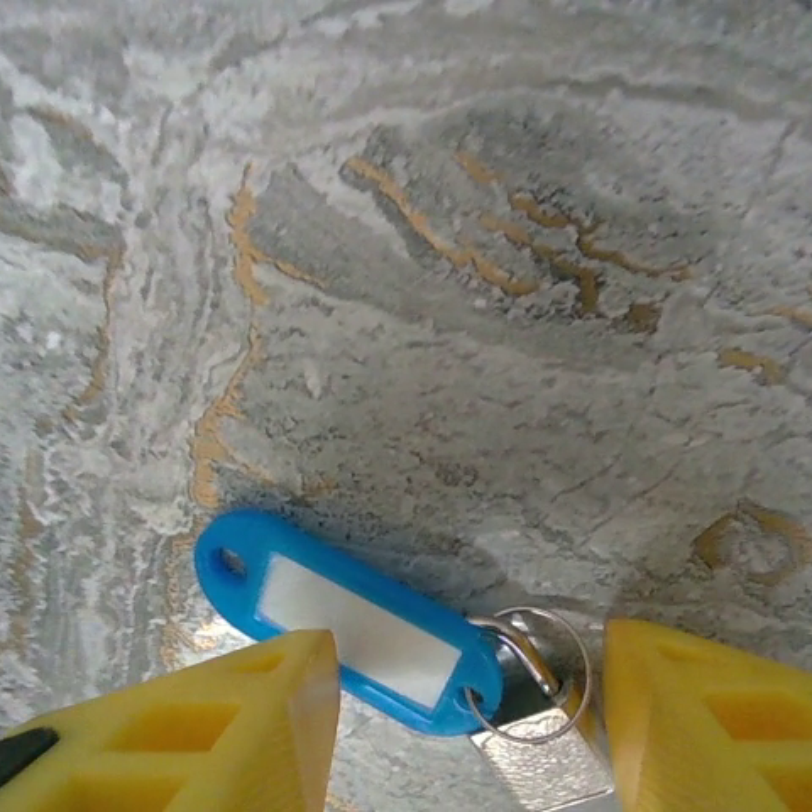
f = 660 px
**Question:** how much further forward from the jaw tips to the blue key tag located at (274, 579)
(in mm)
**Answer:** 6 mm

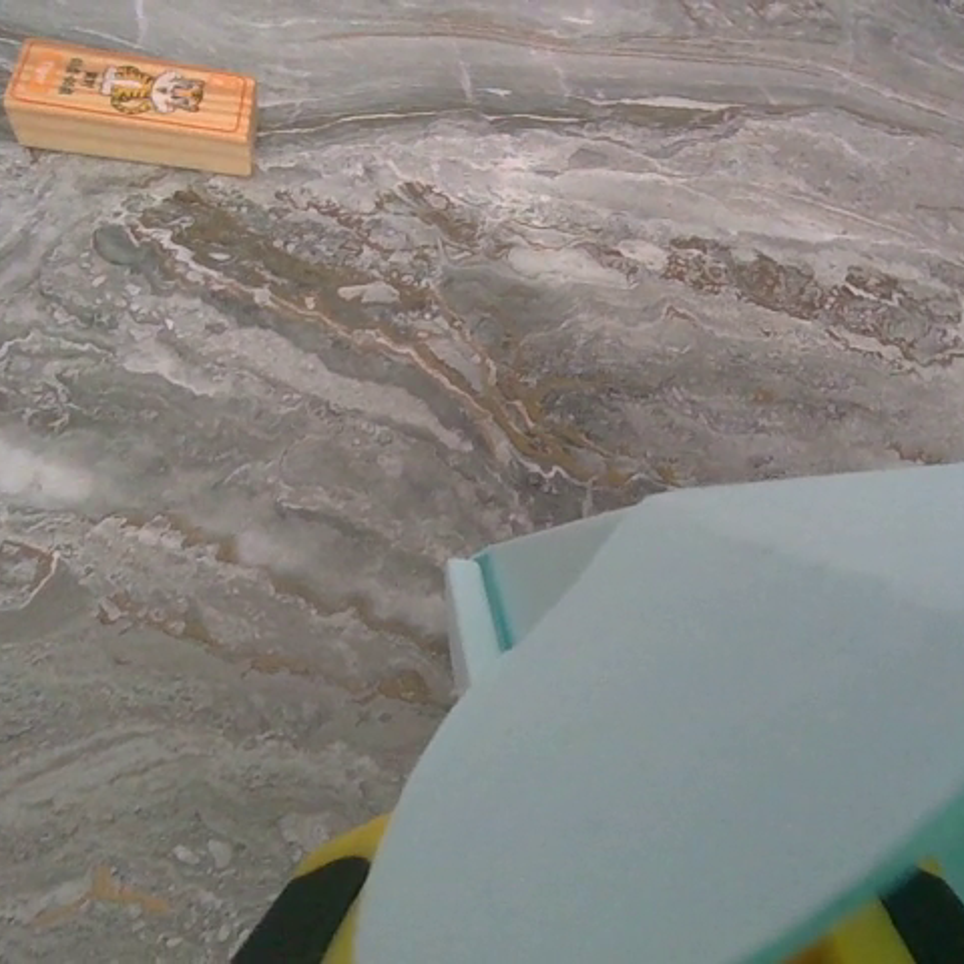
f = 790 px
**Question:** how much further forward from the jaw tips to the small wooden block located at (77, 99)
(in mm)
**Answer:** 167 mm

